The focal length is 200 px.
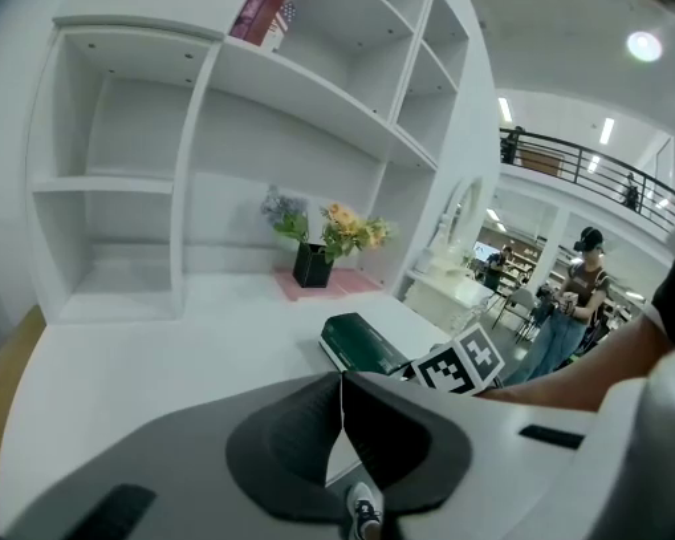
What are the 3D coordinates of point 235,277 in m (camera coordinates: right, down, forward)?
(-0.309, 0.022, 0.567)

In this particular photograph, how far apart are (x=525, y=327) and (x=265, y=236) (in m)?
4.699

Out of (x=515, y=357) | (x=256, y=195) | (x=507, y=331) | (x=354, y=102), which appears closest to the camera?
(x=354, y=102)

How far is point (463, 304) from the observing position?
3.338 feet

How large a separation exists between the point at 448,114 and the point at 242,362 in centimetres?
94.0

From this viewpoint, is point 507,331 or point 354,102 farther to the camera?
point 507,331

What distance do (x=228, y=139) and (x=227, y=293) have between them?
41.5cm

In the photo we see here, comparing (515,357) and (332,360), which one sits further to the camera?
(515,357)

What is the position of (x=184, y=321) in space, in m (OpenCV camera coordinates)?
(-0.307, 0.101, 0.339)

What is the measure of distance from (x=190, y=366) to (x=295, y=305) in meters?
0.300

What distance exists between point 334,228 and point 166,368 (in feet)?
1.443

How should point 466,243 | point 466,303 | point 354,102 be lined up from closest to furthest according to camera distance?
point 354,102 < point 466,303 < point 466,243

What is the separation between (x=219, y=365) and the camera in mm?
282

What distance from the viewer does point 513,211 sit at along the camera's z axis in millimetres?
3940

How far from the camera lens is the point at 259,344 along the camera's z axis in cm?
35.9

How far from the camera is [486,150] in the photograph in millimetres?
1356

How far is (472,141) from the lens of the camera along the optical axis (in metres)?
1.153

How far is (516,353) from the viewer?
2.498m

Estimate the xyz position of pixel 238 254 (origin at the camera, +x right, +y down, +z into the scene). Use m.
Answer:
(-0.310, -0.051, 0.588)

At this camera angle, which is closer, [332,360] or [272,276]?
[332,360]

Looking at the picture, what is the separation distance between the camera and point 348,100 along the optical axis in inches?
13.88

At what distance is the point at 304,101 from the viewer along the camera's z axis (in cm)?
40.2

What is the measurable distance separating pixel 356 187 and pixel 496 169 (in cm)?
200.2
